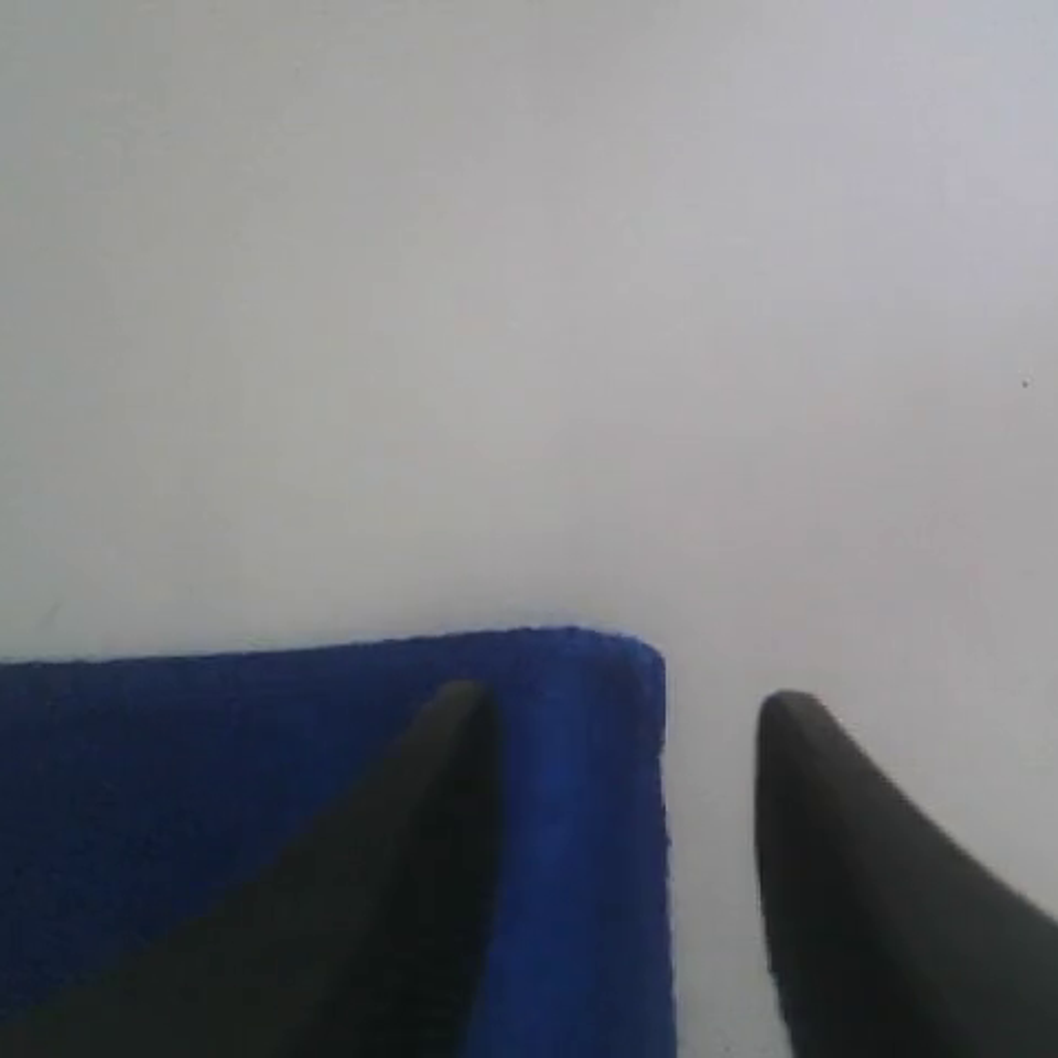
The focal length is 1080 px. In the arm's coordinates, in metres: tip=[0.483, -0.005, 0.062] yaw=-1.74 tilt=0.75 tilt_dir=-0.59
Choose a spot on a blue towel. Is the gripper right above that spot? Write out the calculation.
Blue towel: at (104, 794)
Spot straight below the gripper: (496, 786)
Offset right in the image ~ -0.053 m
Offset up in the image ~ -0.002 m
Image right, in the arm's axes = (cos(yaw), sin(yaw)) = (cos(-1.74), sin(-1.74)) = (-0.168, -0.986)
Image up, in the arm's axes = (-sin(yaw), cos(yaw)) = (0.986, -0.168)
Move = offset right * image right + offset up * image up = -0.053 * (-0.168, -0.986) + (-0.002) * (0.986, -0.168) = (0.007, 0.053) m
Goal = tip + move = (0.483, -0.005) + (0.007, 0.053) = (0.490, 0.048) m
Distance to move = sqrt(0.007**2 + 0.053**2) = 0.053 m
Lined up (within 0.02 m)? 0.053 >= 0.02, so no
